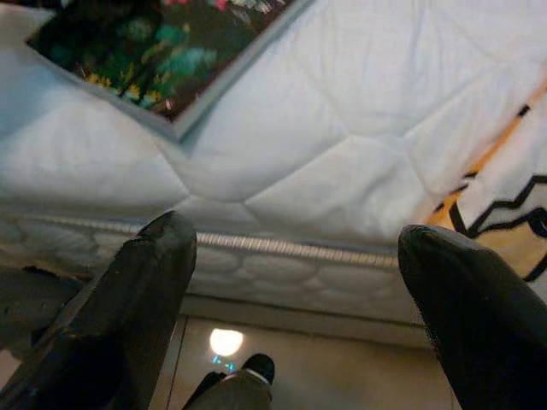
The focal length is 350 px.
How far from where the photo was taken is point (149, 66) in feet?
0.748

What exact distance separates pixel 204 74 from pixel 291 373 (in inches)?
24.48

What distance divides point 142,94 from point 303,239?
0.153m

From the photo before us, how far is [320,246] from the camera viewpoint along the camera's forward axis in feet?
0.903

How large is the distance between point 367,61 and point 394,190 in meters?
0.087

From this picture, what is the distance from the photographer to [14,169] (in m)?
0.238

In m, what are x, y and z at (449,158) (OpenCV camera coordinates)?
(0.111, -0.028, 0.220)

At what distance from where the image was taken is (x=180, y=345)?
714mm

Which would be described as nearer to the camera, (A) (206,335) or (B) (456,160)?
(B) (456,160)

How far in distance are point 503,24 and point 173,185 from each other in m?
0.250

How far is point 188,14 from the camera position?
240mm

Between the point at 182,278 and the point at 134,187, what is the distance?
17.3 cm

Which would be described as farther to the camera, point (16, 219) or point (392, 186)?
point (16, 219)

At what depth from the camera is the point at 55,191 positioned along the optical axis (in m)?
0.243

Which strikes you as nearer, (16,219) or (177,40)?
(177,40)

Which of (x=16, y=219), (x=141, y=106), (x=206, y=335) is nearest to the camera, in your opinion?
(x=141, y=106)

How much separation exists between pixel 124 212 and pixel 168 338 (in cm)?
20.0

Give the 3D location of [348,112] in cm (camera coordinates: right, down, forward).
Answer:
(4.8, -5.9, 22.6)

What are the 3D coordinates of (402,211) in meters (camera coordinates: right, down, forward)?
(0.085, 0.006, 0.232)

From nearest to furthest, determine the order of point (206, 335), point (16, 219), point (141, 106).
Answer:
point (141, 106)
point (16, 219)
point (206, 335)

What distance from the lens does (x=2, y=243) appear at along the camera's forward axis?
13.53 inches

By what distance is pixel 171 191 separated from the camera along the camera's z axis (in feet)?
0.791

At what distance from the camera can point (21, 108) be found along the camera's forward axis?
0.238 metres
